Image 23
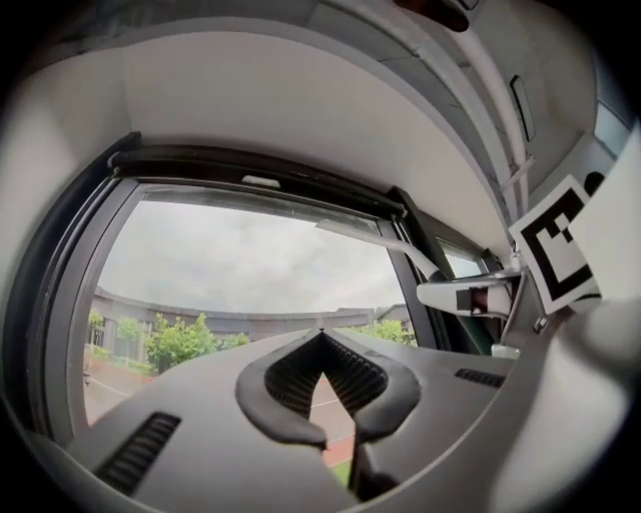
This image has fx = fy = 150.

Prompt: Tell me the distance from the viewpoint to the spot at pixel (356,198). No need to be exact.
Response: About 381 mm

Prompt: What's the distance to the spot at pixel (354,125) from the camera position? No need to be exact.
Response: About 326 mm

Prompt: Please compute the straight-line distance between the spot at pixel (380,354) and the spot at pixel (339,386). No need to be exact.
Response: About 43 mm

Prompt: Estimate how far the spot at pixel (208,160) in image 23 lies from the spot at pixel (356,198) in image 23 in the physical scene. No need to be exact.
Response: About 356 mm

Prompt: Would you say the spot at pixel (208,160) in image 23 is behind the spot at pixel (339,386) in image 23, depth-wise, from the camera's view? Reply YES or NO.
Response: YES

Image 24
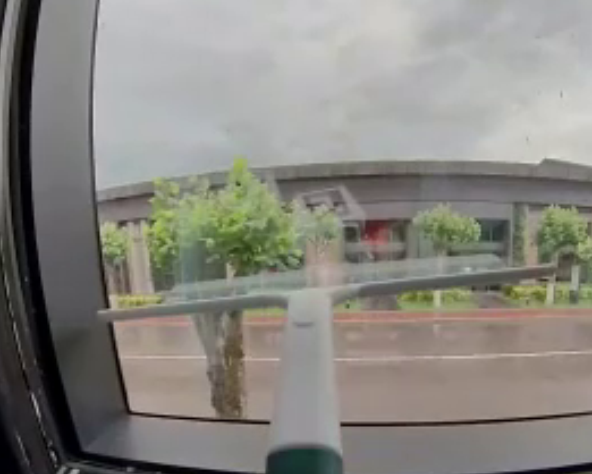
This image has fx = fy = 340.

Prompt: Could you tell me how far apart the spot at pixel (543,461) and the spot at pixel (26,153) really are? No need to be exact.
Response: About 317 mm

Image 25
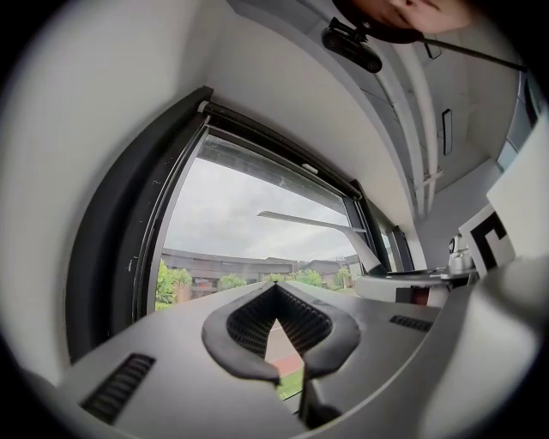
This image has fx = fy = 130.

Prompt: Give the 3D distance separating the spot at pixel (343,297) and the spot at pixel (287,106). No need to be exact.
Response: About 546 mm

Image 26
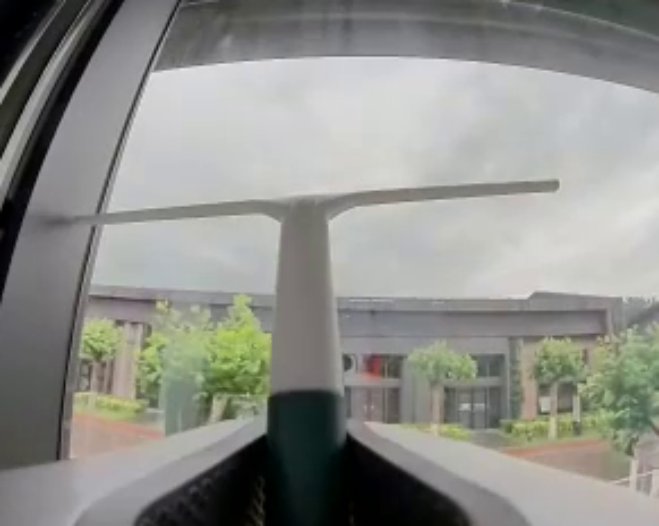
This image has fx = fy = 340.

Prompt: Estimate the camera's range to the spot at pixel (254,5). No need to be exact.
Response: About 261 mm

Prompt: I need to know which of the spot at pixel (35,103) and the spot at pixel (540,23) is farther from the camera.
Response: The spot at pixel (540,23)

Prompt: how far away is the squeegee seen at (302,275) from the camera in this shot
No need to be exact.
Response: About 120 mm

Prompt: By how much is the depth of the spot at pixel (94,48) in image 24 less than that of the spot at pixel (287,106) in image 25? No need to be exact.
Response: 163 mm

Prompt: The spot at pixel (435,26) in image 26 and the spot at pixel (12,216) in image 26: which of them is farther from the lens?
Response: The spot at pixel (435,26) in image 26

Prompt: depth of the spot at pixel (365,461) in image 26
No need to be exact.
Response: About 85 mm

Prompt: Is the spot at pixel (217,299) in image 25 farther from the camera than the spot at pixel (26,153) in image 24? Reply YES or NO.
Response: NO

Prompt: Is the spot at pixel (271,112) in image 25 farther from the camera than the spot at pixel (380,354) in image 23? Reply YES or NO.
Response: YES

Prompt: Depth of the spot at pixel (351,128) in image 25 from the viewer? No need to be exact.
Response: About 437 mm

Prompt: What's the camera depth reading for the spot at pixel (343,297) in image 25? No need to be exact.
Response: About 70 mm

